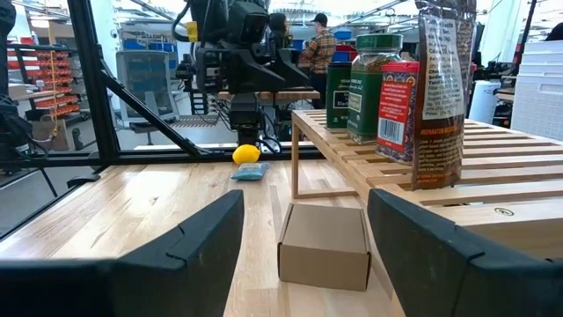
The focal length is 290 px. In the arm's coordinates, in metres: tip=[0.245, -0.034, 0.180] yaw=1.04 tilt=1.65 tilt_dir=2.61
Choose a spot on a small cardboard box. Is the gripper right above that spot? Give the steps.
Small cardboard box: pixel (323, 245)
Spot straight below the gripper: below the image
Offset right in the image ≈ 0.040 m
Offset up in the image ≈ 0.186 m
Image right, in the arm's axes = (cos(yaw), sin(yaw)) = (cos(1.04), sin(1.04)) = (0.506, 0.862)
Image up, in the arm's axes = (-sin(yaw), cos(yaw)) = (-0.862, 0.506)
Move = offset right * image right + offset up * image up = 0.040 * (0.506, 0.862) + 0.186 * (-0.862, 0.506) = (-0.140, 0.129) m
New position = tip + move = (0.245, -0.034) + (-0.140, 0.129) = (0.105, 0.095) m
Distance to move = sqrt((-0.140)^2 + 0.129^2) = 0.190 m
Lined up (within 0.02 m)? 0.190 >= 0.02, so no
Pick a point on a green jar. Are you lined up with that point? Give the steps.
Green jar: pixel (378, 47)
Spot straight below the gripper: below the image
Offset right in the image ≈ 0.080 m
Offset up in the image ≈ 0.190 m
Image right, in the arm's axes = (cos(yaw), sin(yaw)) = (cos(1.04), sin(1.04)) = (0.506, 0.862)
Image up, in the arm's axes = (-sin(yaw), cos(yaw)) = (-0.862, 0.506)
Move = offset right * image right + offset up * image up = 0.080 * (0.506, 0.862) + 0.190 * (-0.862, 0.506) = (-0.123, 0.165) m
New position = tip + move = (0.245, -0.034) + (-0.123, 0.165) = (0.122, 0.131) m
Distance to move = sqrt((-0.123)^2 + 0.165^2) = 0.206 m
Lined up (within 0.02 m)? 0.206 >= 0.02, so no
